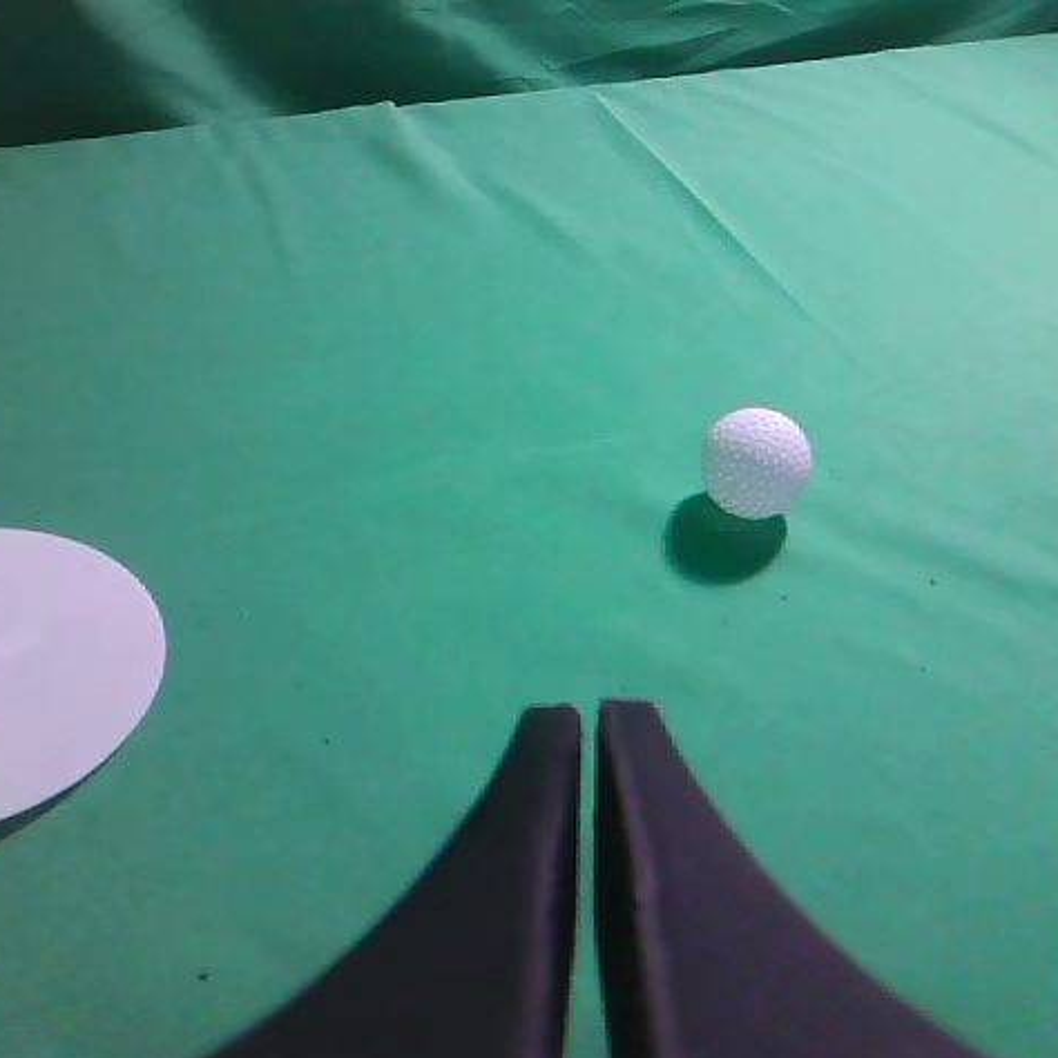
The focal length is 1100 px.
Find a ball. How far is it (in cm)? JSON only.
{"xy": [757, 447], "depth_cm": 37.6}
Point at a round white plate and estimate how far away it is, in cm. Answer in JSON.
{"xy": [12, 646], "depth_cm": 33.7}
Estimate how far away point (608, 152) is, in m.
0.643
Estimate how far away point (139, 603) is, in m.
0.355
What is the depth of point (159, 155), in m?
0.619
